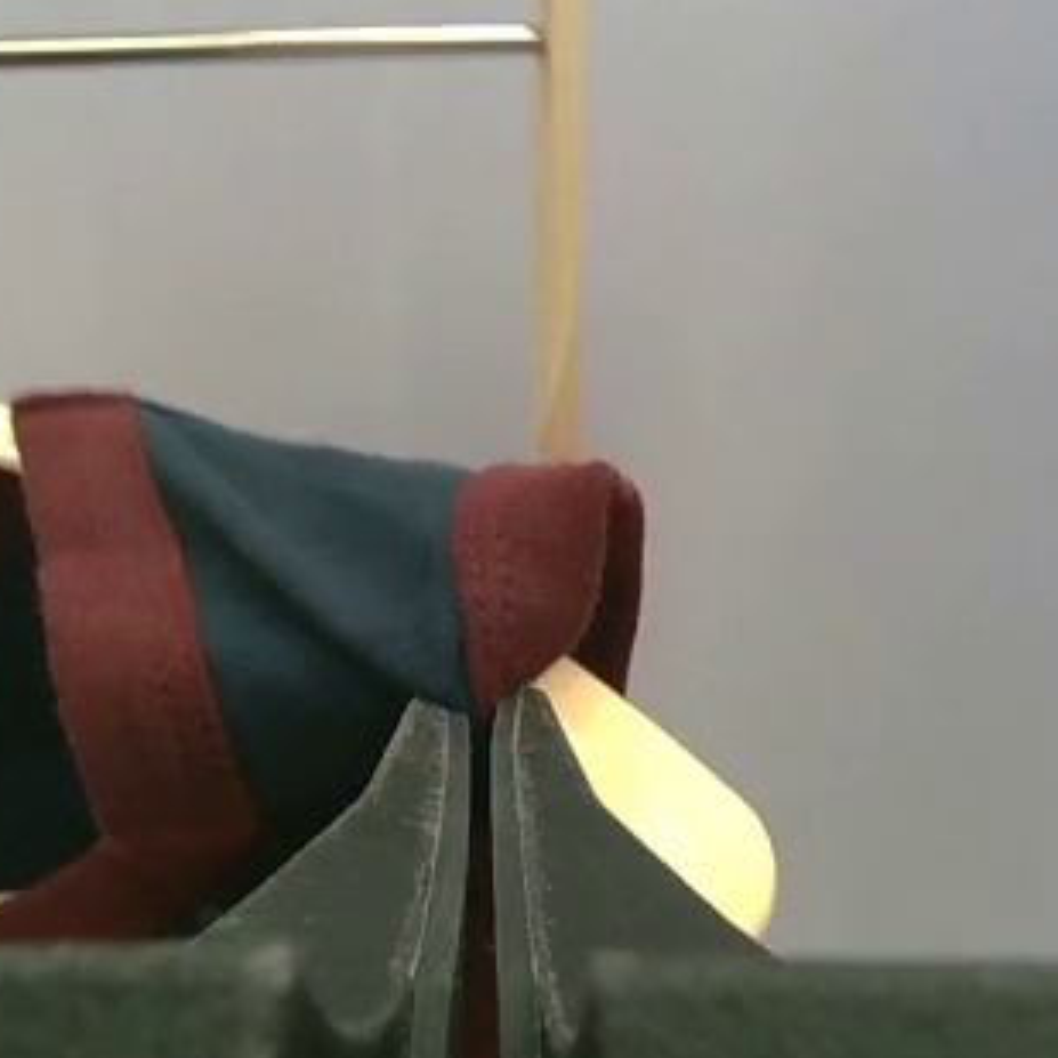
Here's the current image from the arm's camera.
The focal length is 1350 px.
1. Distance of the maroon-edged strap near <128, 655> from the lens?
150 mm
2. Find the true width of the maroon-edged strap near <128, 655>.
17 mm
